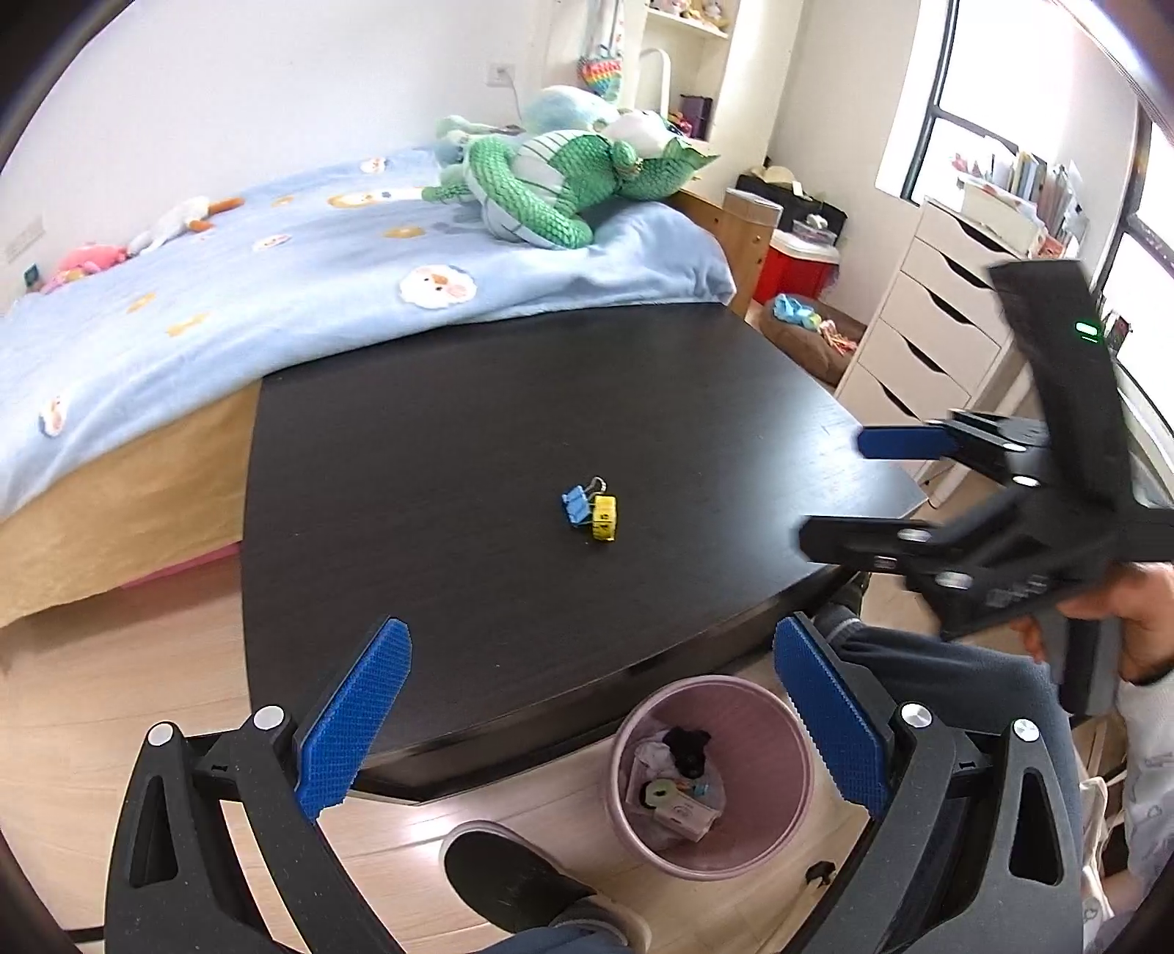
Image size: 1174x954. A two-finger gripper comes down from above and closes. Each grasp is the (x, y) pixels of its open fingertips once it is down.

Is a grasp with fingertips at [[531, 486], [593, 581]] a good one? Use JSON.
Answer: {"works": false, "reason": "misses"}

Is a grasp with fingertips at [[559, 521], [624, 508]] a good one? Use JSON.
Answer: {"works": true}

